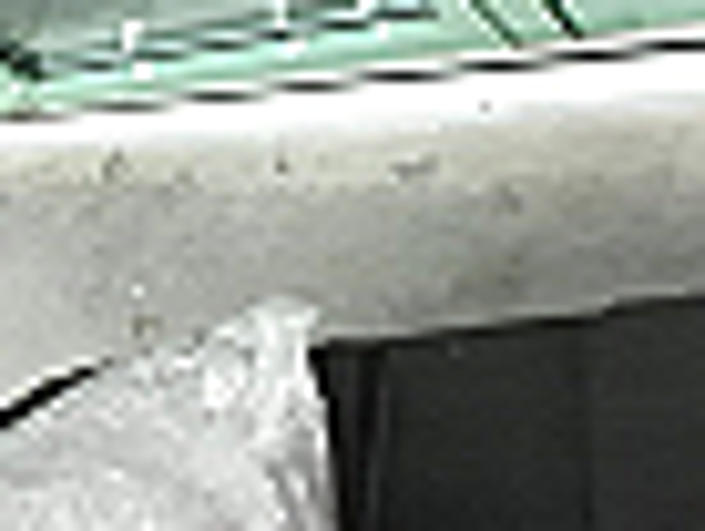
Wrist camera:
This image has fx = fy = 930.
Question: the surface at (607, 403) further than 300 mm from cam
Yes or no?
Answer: yes

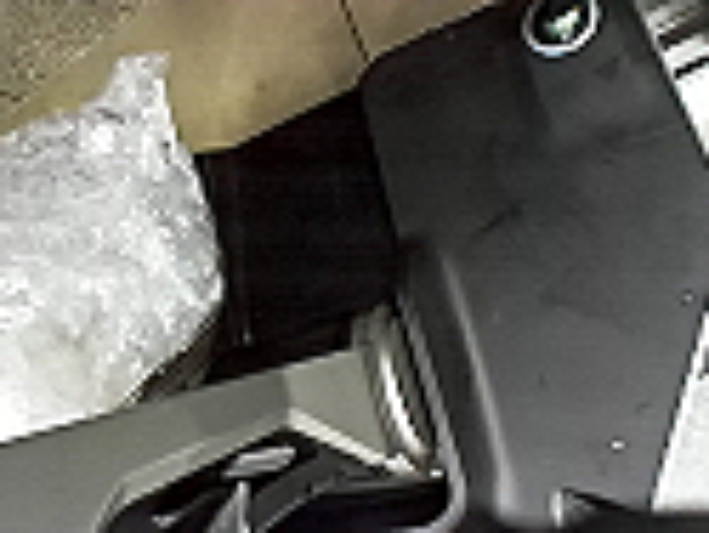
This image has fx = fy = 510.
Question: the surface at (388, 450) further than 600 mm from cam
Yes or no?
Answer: no

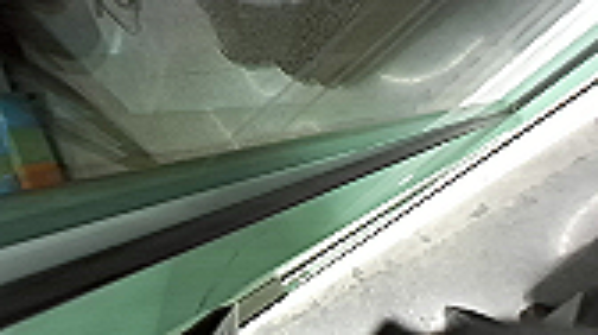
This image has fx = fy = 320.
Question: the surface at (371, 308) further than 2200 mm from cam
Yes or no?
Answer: no

